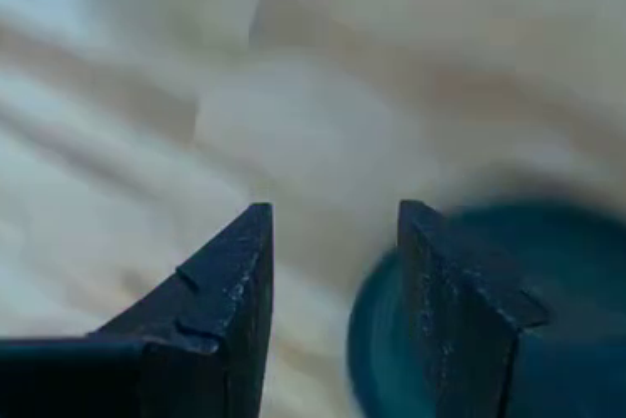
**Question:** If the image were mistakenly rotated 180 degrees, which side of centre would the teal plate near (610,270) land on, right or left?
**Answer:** left

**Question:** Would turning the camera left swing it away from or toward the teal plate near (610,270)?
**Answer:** away from

